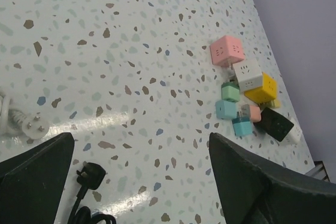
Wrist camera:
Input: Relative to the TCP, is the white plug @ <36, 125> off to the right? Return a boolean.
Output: False
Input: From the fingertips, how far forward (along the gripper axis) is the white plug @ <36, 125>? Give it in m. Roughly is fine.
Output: 0.10 m
